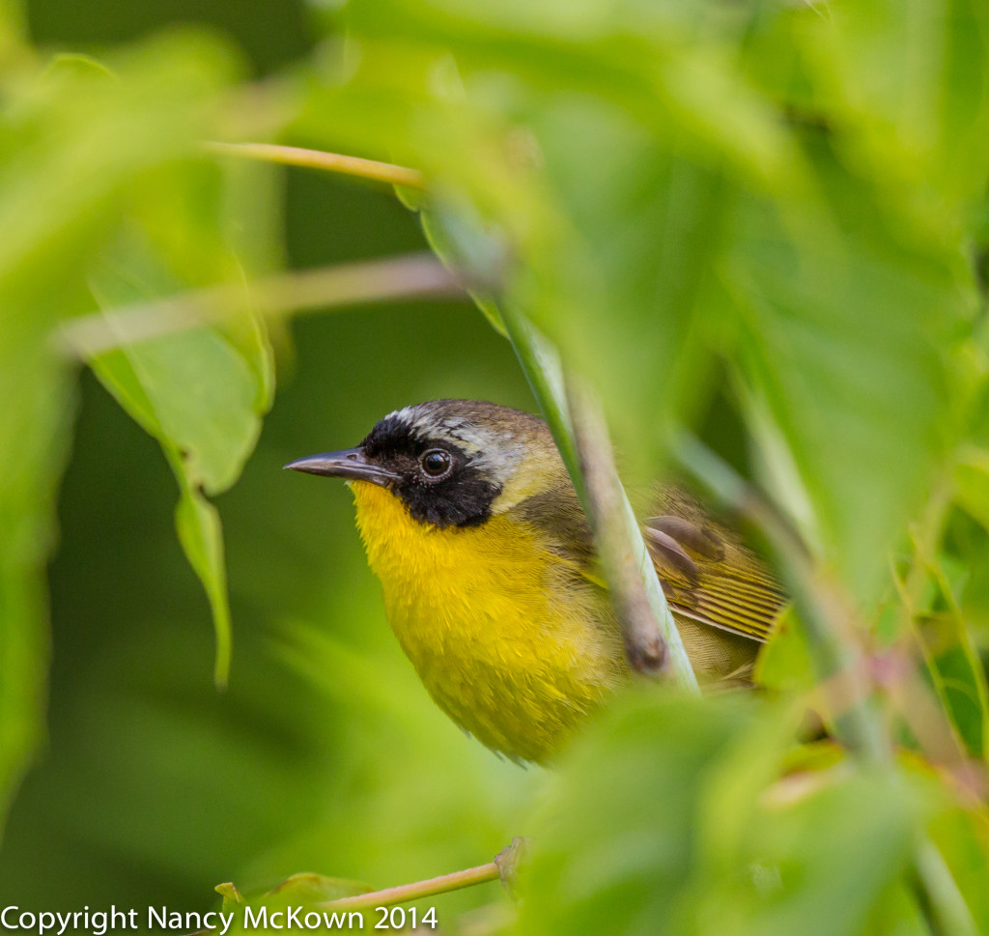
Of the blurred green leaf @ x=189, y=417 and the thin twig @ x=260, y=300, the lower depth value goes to the thin twig.
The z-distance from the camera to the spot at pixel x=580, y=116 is 22.4 centimeters.
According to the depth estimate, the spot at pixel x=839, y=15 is 23.1 centimeters from the camera.
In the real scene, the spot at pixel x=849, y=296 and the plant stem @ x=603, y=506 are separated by 4.9 centimeters, point to point.
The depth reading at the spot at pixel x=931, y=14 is 23.4 centimeters.
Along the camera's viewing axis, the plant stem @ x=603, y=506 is 26.3 centimeters out.
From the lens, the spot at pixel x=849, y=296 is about 23.5 centimeters away.
